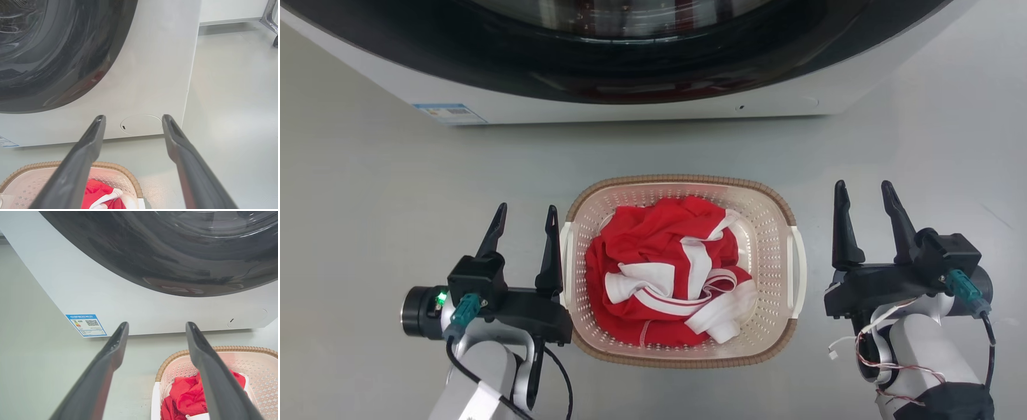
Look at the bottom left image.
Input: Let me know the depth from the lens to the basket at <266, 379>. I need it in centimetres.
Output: It's roughly 28.3 centimetres from the lens.
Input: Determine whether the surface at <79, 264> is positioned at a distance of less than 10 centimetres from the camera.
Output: Nope.
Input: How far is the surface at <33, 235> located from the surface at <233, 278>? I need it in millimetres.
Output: Just about 314 millimetres.
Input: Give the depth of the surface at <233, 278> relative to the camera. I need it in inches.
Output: 9.1 inches, roughly.
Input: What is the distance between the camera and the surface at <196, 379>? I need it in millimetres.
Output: Its depth is about 308 millimetres.
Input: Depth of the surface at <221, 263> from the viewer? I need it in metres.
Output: Its depth is about 0.218 metres.
